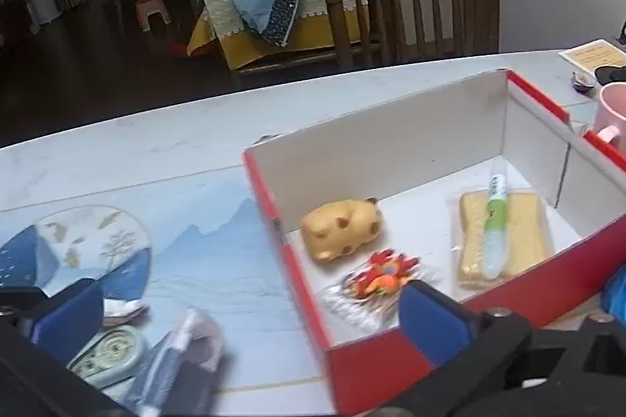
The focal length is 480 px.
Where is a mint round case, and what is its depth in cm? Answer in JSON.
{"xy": [106, 354], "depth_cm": 37.6}
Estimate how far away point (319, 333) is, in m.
0.254
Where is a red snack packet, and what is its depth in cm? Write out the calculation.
Pixel: (382, 280)
Opposite edges: (345, 319), (403, 254)
Span in the image = sqrt((403 - 345)^2 + (319 - 254)^2) = 87 px
Real span ≈ 6.9 cm
Depth = focal length * real span / span in the image = 480 * 6.9 / 87 = 38.1 cm
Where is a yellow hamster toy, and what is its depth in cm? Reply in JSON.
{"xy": [340, 229], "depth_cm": 39.9}
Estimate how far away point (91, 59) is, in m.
3.142
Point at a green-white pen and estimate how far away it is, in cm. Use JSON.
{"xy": [497, 223], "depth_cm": 35.4}
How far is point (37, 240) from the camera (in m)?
0.543
